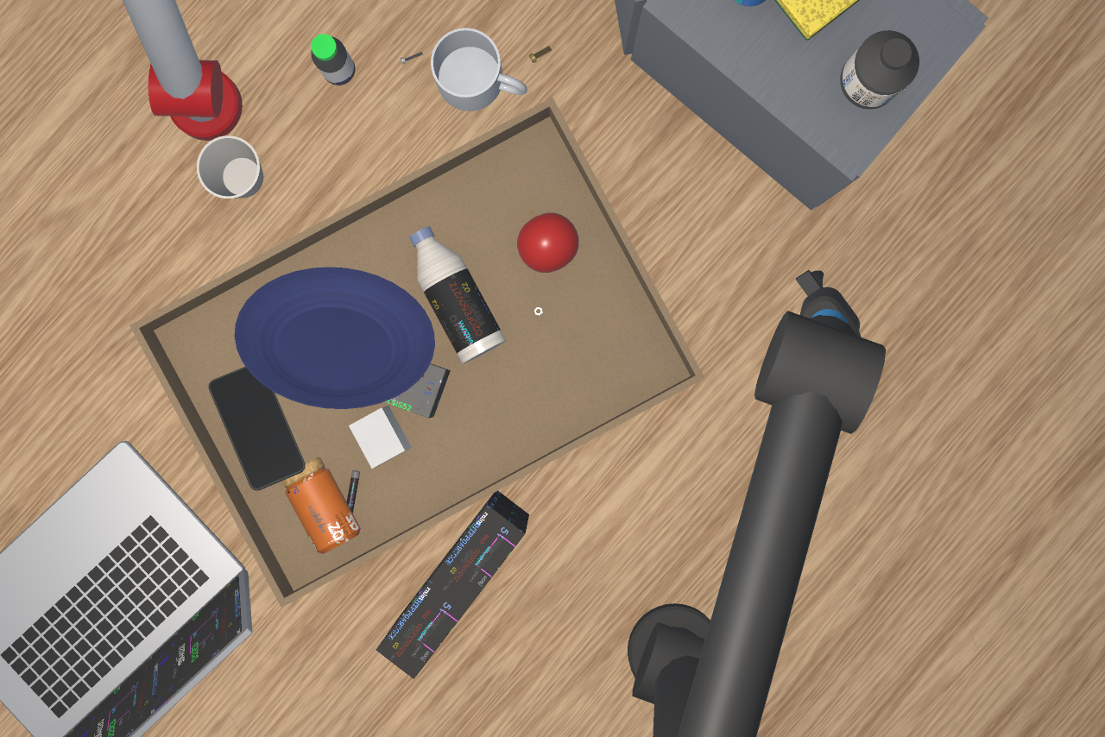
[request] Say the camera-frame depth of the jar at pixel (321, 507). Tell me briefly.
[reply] Estimated at 1.97m.
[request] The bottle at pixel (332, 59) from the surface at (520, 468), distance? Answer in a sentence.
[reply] I'd say 0.56m.
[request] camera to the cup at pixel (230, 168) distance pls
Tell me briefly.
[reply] Estimated at 2.05m.
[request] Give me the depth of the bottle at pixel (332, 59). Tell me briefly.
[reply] Approximately 1.94m.
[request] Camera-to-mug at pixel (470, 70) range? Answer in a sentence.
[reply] It's roughly 2.05m from the lens.
